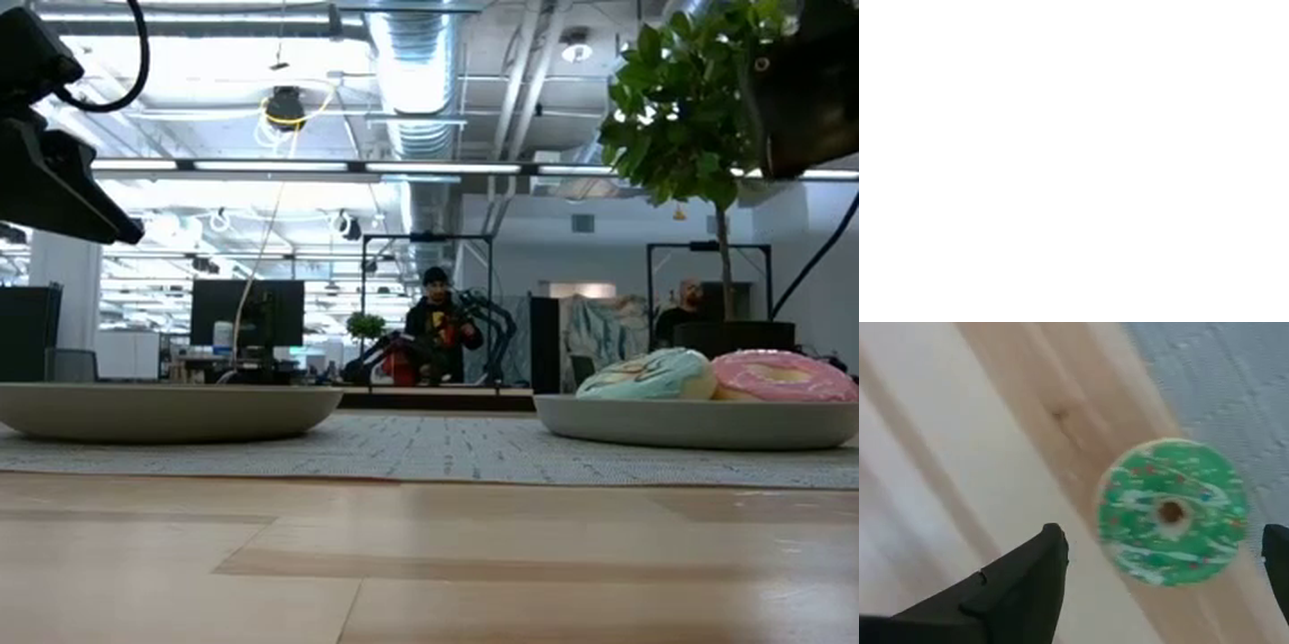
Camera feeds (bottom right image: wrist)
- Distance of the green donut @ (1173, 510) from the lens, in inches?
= 4.4
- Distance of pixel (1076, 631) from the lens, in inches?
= 5.7
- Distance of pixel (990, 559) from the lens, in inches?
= 5.8
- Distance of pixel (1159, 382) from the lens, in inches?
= 4.6
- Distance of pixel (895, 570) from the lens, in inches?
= 6.2
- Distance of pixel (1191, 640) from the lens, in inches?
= 5.3
